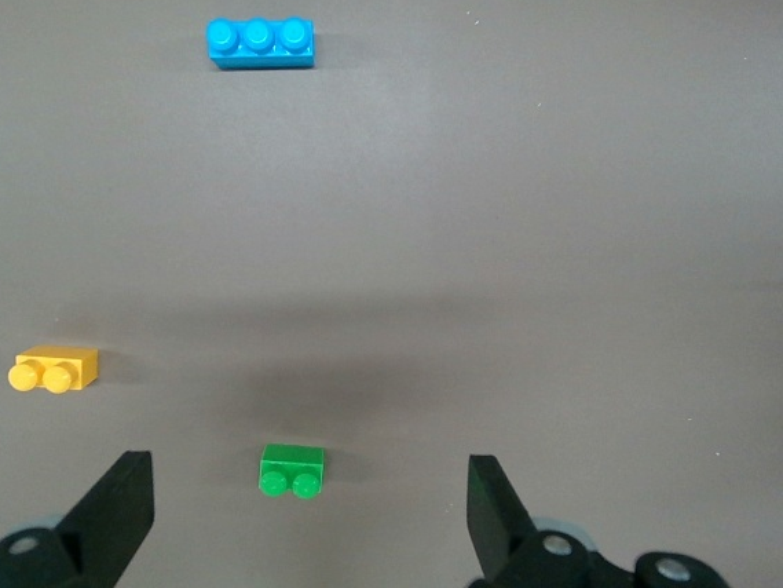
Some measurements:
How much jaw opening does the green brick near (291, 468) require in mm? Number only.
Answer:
64
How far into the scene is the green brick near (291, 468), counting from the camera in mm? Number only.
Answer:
529
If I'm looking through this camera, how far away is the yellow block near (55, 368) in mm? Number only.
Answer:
495
